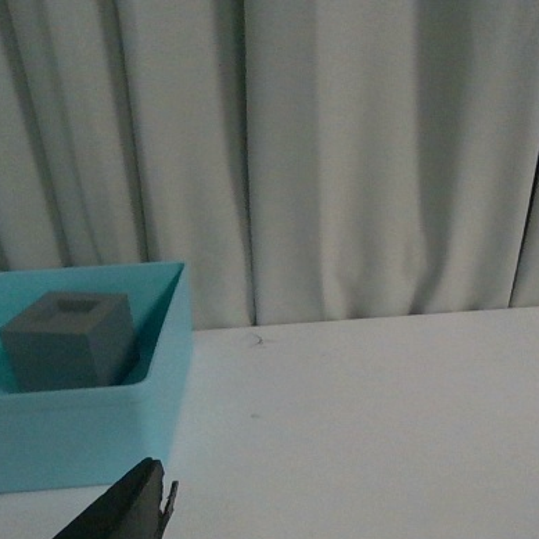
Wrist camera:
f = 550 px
Centering the tool tip on the blue box near column 58, row 439 calls for a sideways translation of 21.1 cm to the left.
